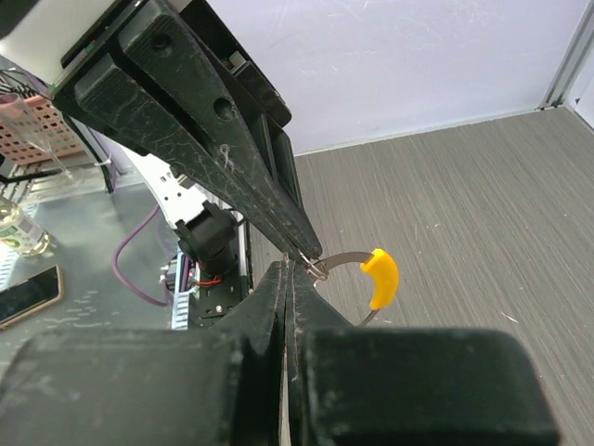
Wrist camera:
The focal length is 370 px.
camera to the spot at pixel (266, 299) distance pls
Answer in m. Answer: 0.101 m
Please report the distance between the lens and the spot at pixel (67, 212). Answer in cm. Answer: 78.6 cm
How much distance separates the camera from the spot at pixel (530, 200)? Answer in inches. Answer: 25.2 in
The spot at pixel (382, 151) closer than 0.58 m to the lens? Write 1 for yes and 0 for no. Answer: 0
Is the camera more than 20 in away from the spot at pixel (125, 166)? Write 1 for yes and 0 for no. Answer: 1
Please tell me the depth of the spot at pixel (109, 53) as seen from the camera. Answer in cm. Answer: 13.5 cm
